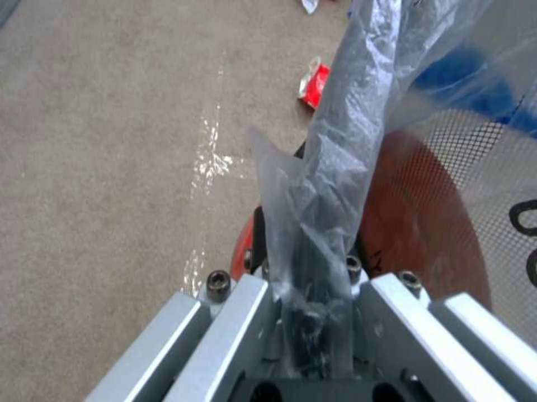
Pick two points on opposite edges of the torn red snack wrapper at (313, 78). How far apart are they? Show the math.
Actual size ≈ 11.8 cm
Edges: (306, 103), (320, 59)
Size in pixels = √((320 − 306)² + (103 − 59)²) = 46 px
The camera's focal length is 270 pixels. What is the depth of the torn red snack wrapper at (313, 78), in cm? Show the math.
Distance from the camera = focal length × actual size ÷ size in pixels = 270 × 11.8 ÷ 46 = 69.3 cm
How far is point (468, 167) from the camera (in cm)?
19.2
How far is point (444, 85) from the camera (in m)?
0.165
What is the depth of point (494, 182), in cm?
18.5
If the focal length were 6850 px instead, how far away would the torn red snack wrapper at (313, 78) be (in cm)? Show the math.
Distance from the camera = focal length × actual size ÷ size in pixels = 6850 × 11.8 ÷ 46 = 1757.2 cm
